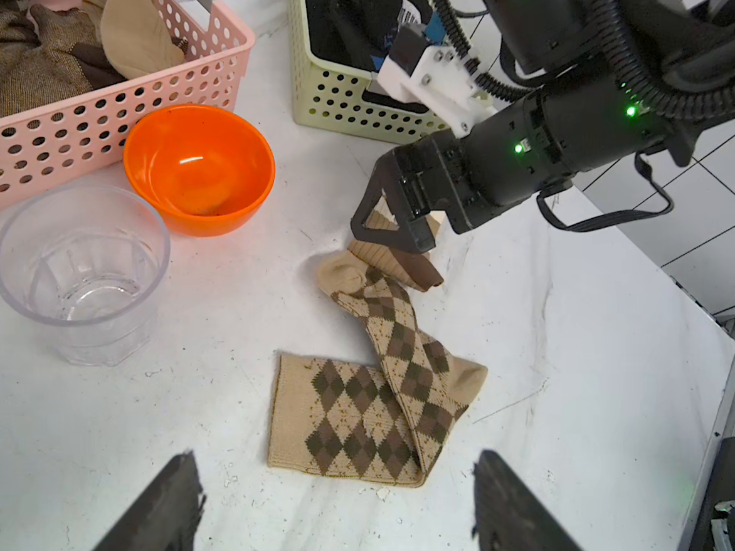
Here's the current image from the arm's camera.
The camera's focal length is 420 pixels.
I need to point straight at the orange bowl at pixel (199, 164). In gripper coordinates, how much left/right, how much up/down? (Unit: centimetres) Left by 10.4 cm; down by 2.9 cm
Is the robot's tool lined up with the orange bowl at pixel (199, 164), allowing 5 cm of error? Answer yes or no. No
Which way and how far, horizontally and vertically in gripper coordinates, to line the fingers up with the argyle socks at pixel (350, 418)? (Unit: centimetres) Right by 2.1 cm; down by 16.3 cm
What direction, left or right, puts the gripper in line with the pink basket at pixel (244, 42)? Left
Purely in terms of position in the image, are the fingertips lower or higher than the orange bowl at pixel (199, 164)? Lower
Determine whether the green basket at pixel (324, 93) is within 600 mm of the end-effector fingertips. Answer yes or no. Yes
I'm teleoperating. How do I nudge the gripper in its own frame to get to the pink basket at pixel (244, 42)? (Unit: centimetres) Left by 6.5 cm; up by 5.9 cm; forward by 33.2 cm
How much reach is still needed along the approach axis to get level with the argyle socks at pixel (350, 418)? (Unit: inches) 6.0 in
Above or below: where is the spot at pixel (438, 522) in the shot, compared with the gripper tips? Below
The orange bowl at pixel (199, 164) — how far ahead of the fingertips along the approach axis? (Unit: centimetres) 28.5 cm
